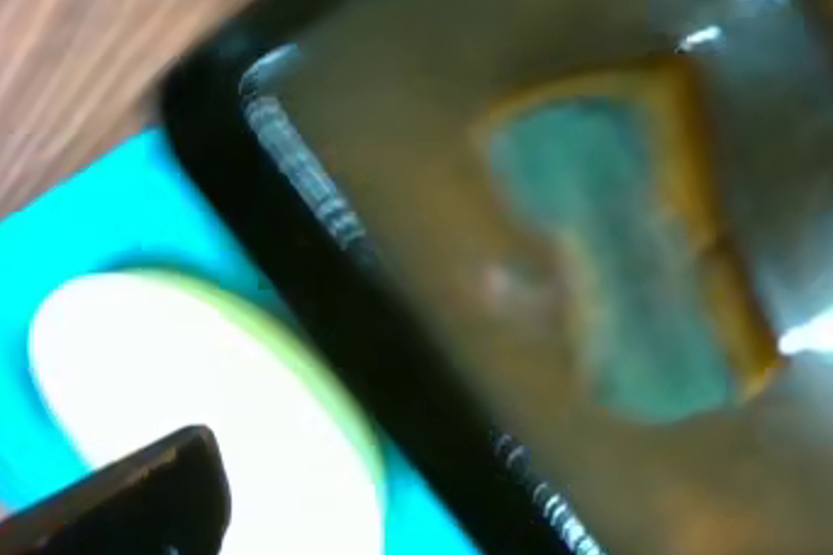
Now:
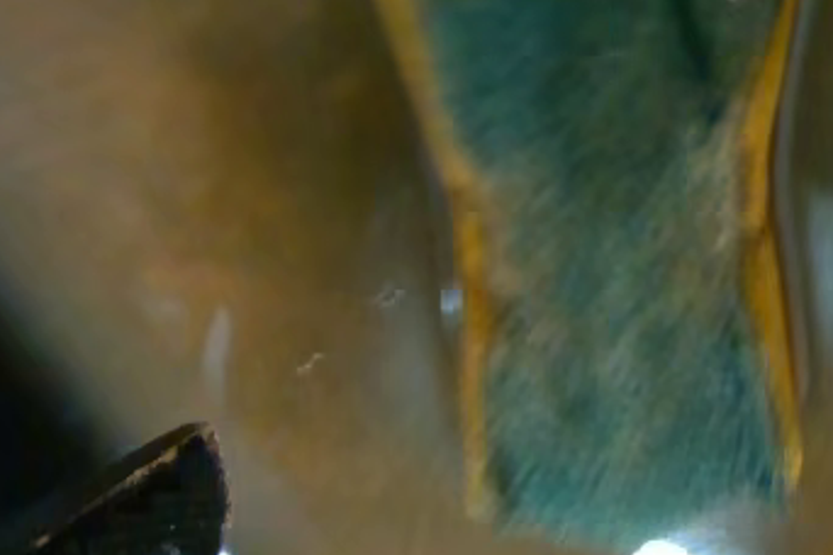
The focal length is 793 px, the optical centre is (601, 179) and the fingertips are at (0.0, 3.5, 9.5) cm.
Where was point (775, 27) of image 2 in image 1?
[672, 156]
